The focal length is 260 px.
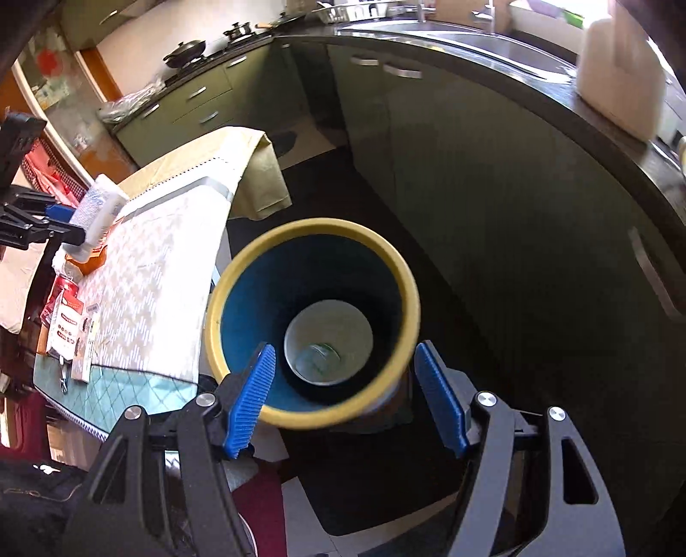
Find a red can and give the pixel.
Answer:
(64,285)

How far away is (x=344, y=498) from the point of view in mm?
642

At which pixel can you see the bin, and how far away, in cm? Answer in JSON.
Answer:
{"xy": [412, 309], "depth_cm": 25.2}

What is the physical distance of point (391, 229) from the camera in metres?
1.055

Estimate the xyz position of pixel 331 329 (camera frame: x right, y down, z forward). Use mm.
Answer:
(-15, 69, 385)

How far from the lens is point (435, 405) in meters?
0.084

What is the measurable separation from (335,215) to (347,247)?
0.891 m

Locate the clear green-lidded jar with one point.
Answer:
(317, 360)

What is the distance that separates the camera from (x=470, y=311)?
70.8 centimetres

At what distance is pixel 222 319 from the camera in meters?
0.304

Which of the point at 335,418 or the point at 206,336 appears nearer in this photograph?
the point at 335,418

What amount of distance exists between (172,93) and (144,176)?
132.6cm

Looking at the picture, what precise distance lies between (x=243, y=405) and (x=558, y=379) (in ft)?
1.897

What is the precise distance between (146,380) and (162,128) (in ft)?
6.110

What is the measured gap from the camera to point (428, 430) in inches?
27.88

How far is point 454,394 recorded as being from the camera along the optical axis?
0.245ft

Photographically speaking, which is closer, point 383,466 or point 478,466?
point 478,466

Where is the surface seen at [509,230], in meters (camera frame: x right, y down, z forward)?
(0.298, -0.093, 0.393)

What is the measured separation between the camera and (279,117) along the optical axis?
1611mm
